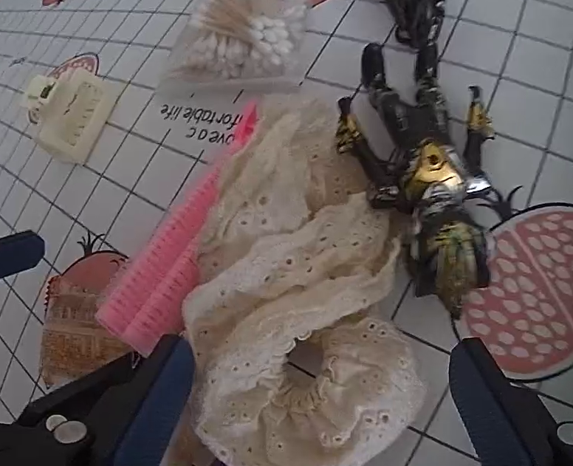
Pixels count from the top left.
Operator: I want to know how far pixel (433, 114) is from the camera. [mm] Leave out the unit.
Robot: 149
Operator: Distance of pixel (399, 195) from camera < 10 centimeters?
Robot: no
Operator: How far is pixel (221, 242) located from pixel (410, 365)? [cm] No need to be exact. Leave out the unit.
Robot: 7
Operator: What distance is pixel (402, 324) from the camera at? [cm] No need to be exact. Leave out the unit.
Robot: 16
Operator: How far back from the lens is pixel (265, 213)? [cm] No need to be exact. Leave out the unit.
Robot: 12
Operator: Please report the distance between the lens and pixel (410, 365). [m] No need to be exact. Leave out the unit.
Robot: 0.13
